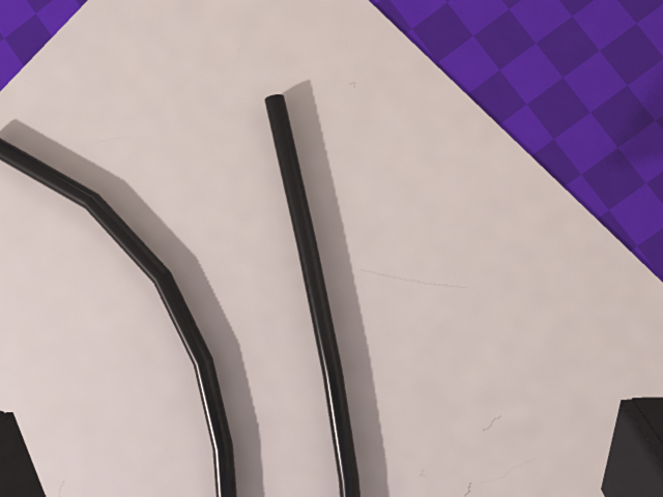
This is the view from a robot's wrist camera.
Prompt: does pixel (x=112, y=211) sit further than 0.33 m away from the lens
Response: no

Prompt: Camera-to-pixel (x=288, y=191) range, in metres?
Response: I'd say 0.181 m.

Prompt: What is the distance between the camera and pixel (x=629, y=116), in metres?
Response: 0.176 m, roughly.

Prompt: Tell me the distance between the camera and pixel (x=552, y=6). Give it in metres.
Response: Pixel (x=552, y=6) sits about 0.180 m away.

